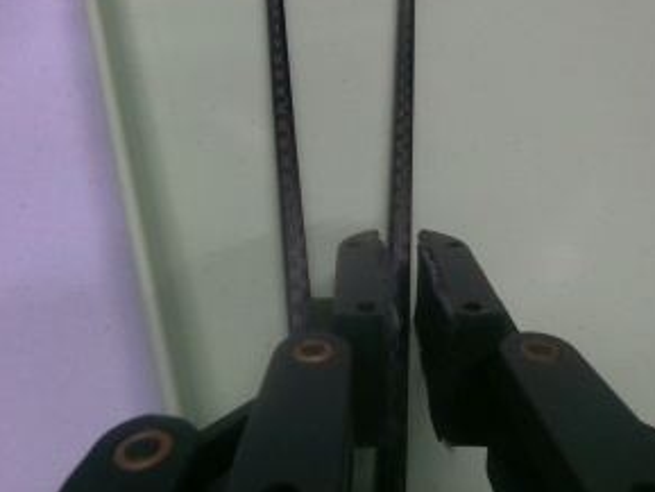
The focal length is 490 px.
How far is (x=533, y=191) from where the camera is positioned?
5.27 inches

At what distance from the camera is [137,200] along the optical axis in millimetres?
111

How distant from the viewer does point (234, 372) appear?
0.104m

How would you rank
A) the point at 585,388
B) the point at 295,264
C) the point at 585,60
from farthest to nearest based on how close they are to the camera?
the point at 585,60 → the point at 295,264 → the point at 585,388

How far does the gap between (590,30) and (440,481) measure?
0.151 metres

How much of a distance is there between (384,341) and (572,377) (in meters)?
0.026

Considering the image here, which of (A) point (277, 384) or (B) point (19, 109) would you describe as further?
(B) point (19, 109)

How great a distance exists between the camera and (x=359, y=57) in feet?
0.450

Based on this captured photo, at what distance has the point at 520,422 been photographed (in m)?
0.060

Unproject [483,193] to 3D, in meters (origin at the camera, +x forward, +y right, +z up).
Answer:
(0.131, 0.042, 0.014)

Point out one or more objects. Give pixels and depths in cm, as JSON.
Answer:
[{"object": "green tray", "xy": [606, 141], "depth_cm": 14.5}]

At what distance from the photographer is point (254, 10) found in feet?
0.445

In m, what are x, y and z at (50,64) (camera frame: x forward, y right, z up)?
(0.122, -0.067, 0.044)

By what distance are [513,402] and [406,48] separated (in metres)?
0.109

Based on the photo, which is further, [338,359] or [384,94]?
[384,94]

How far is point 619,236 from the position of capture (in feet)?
0.443

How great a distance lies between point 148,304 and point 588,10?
0.551 ft

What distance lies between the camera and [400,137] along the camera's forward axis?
0.424 ft
